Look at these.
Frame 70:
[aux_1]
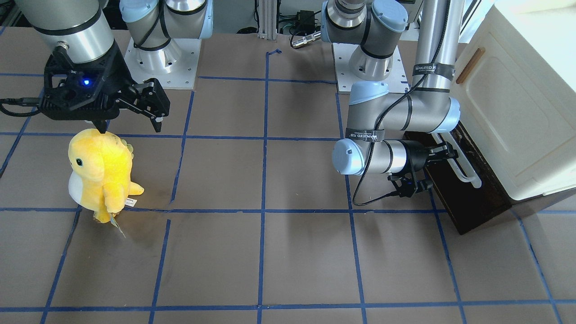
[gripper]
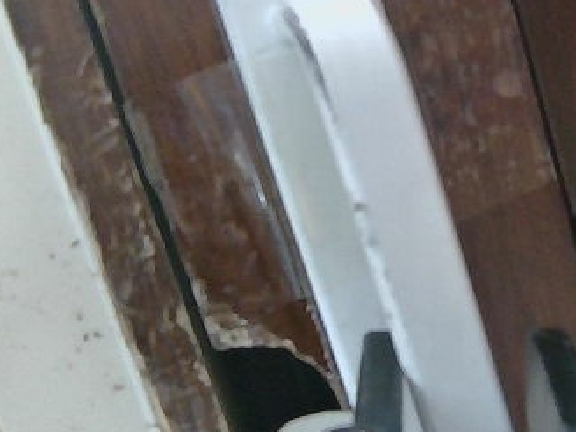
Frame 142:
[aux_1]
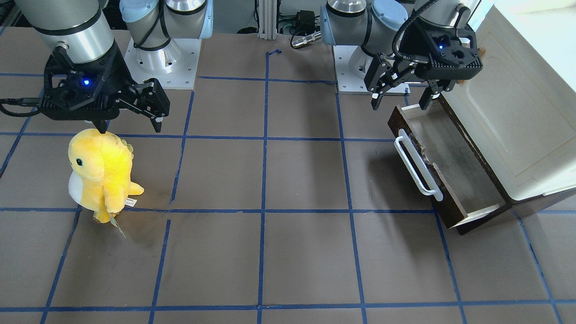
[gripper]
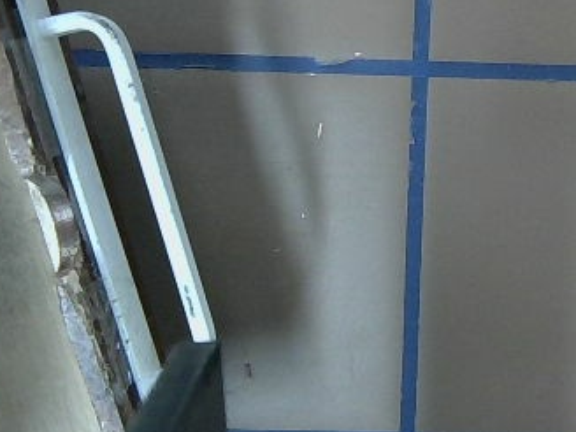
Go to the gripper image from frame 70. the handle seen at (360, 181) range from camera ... 12.6 cm.
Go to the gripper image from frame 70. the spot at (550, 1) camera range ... 16.3 cm.
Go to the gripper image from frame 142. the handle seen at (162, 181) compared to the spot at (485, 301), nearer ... The handle seen at (162, 181).
